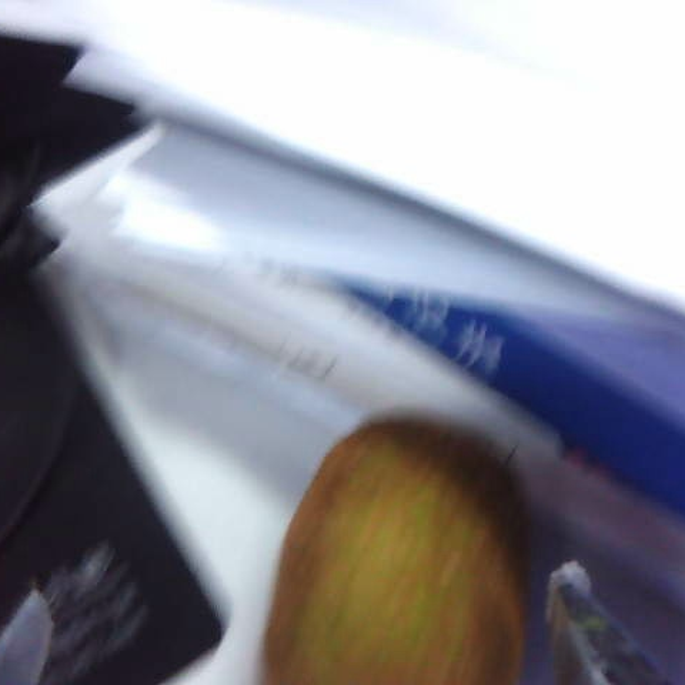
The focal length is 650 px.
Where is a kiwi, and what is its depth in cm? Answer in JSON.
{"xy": [400, 588], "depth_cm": 12.2}
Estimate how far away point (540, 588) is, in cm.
16.5
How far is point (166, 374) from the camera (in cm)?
24.6
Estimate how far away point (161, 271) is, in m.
0.28
